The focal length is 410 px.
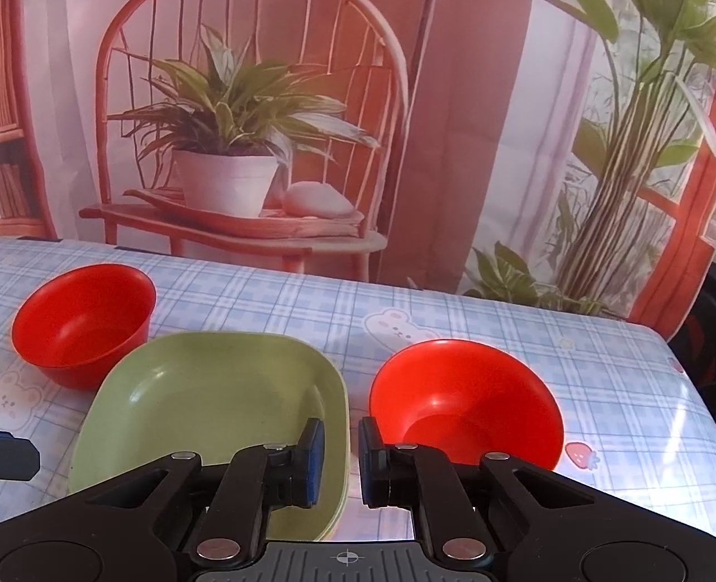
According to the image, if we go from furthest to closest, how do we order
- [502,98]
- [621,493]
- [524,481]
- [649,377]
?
[502,98], [649,377], [621,493], [524,481]

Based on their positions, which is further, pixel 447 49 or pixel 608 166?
pixel 608 166

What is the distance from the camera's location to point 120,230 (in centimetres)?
56.8

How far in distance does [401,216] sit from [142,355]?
378 mm

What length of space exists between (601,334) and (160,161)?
570 mm

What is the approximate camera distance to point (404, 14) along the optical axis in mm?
373

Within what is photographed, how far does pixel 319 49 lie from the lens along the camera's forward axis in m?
0.405

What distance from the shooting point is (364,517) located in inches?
8.23

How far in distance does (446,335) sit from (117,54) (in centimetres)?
50.9

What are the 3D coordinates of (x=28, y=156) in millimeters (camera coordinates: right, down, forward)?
(-508, -226, 478)

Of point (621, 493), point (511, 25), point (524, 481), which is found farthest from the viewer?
point (511, 25)

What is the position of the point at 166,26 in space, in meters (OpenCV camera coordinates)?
(-0.218, -0.319, 0.383)

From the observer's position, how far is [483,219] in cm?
51.8

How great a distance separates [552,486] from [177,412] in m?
0.225

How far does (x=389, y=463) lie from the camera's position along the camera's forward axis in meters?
0.099

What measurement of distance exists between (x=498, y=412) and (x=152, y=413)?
22.4 centimetres

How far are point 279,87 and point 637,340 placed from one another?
0.487 meters

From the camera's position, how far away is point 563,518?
0.057 m

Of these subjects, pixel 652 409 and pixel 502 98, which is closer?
pixel 652 409

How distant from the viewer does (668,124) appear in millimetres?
388

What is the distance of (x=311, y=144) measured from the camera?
1.561ft

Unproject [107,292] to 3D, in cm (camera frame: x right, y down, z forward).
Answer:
(-19.9, -0.3, 29.2)

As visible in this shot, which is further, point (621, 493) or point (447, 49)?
point (447, 49)
